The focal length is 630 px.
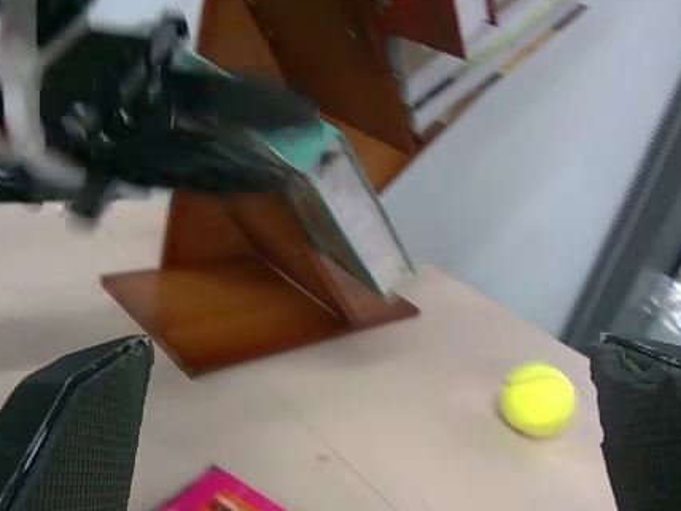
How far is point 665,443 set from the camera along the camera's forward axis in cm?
7.9

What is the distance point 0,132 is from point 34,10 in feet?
0.269

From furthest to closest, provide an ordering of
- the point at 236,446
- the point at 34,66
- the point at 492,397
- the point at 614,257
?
1. the point at 614,257
2. the point at 492,397
3. the point at 236,446
4. the point at 34,66

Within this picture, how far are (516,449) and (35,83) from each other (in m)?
0.417

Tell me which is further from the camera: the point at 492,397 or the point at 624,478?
the point at 492,397

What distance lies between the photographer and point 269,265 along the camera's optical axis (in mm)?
641

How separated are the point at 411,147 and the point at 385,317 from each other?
179 mm

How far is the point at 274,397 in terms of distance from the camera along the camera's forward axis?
0.468 metres

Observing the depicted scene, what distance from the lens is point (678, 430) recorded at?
7.7 centimetres

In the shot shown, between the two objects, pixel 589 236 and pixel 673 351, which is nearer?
pixel 673 351

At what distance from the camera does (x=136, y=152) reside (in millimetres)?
257

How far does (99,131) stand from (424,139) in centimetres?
32.8

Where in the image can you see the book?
(344, 206)

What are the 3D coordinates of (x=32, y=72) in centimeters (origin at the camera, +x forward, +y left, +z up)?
(23.7, 11.7, 7.0)

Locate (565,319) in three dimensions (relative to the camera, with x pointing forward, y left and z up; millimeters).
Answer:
(832, -296, -84)

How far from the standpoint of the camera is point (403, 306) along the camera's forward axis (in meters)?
0.657

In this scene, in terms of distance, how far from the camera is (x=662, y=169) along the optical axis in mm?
810

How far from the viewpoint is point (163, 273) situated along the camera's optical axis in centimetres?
58.1
